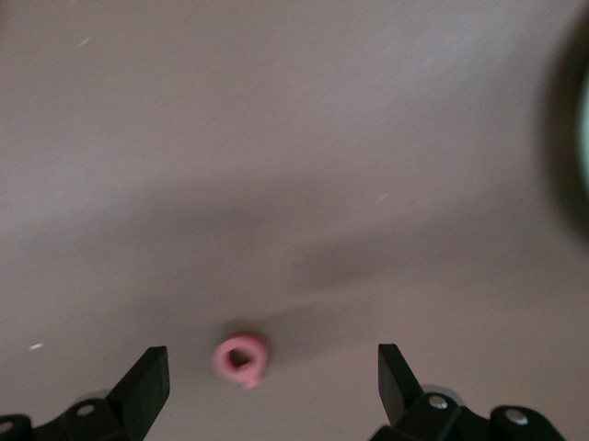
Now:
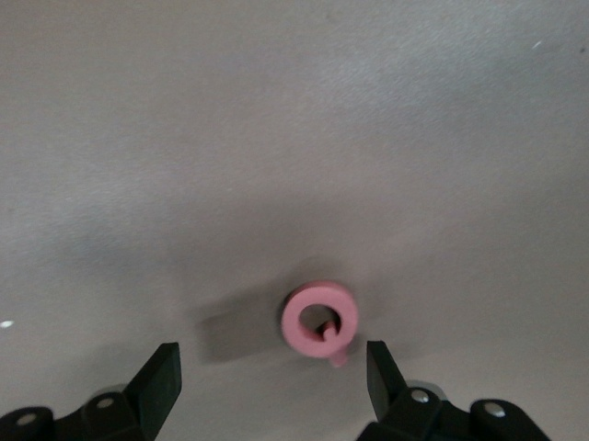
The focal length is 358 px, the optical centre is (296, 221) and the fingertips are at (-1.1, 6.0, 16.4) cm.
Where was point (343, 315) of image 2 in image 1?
[254, 356]
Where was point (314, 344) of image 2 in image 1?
[234, 374]
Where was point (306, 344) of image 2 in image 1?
[228, 373]
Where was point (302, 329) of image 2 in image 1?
[226, 363]
